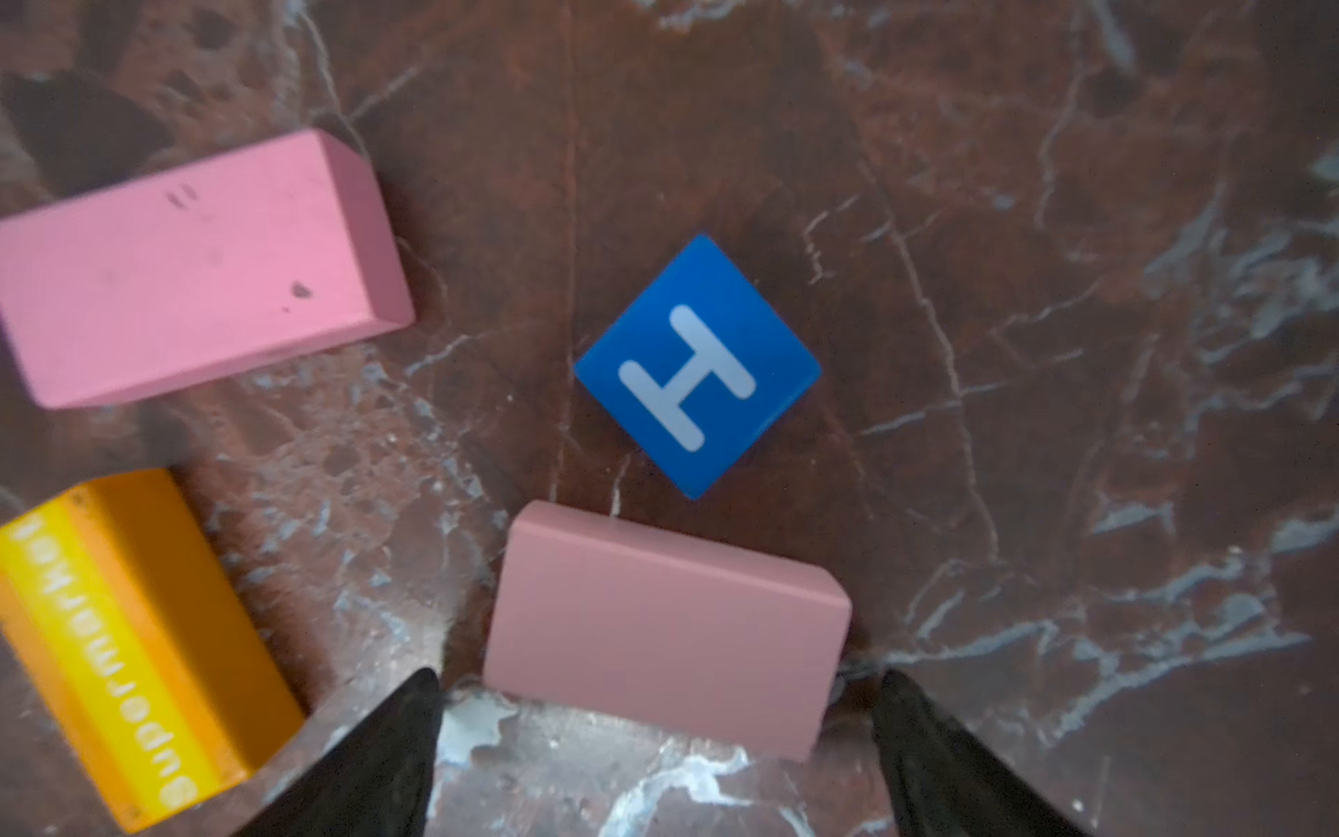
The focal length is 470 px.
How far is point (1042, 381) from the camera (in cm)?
9.2
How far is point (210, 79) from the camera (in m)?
0.088
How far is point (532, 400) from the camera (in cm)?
9.4
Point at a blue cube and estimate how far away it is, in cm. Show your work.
Position in the image: (698, 367)
Opposite edges: (630, 433), (764, 301)
Span in pixels = √((764 - 630)² + (433 - 301)²) = 188 px
Actual span ≈ 3.0 cm
Depth = focal length × actual span / span in pixels = 470 × 3.0 / 188 = 7.5 cm
